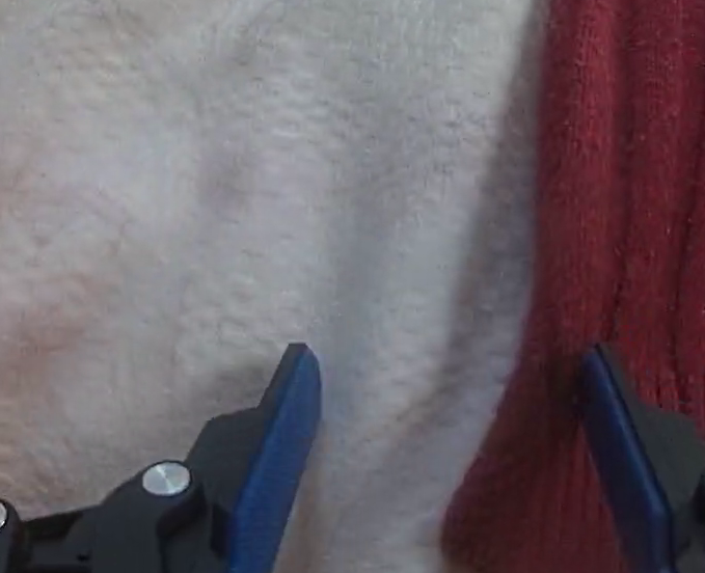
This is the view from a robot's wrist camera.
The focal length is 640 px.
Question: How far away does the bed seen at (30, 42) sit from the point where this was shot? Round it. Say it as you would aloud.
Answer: Fourteen centimetres.

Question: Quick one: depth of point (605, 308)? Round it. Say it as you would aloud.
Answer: Thirteen centimetres.

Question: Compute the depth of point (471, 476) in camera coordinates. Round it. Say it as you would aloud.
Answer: Twelve centimetres.

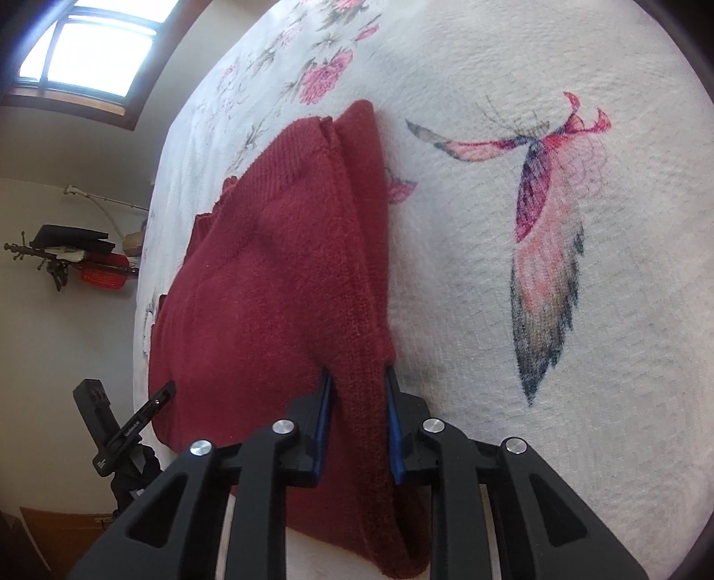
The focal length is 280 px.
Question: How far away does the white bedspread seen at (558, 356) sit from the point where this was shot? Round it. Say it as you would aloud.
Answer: Seven centimetres.

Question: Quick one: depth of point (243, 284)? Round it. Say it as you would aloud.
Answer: Nineteen centimetres.

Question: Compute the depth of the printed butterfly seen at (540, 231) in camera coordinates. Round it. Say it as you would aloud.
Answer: Eight centimetres.

